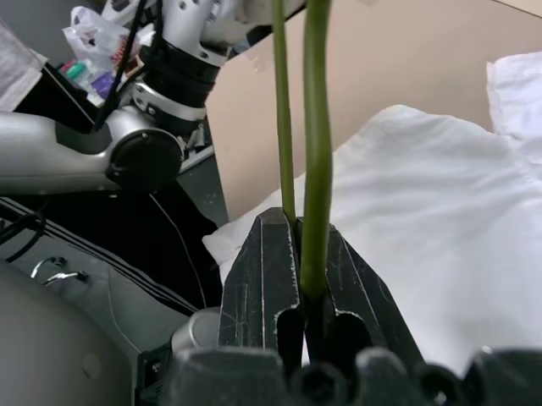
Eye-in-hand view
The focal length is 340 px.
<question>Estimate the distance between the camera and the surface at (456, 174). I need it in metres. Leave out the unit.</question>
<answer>0.273</answer>
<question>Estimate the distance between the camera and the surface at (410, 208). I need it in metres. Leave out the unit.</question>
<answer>0.276</answer>
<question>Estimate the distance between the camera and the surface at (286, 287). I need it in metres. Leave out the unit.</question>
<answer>0.062</answer>
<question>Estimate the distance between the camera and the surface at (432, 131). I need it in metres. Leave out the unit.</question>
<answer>0.307</answer>
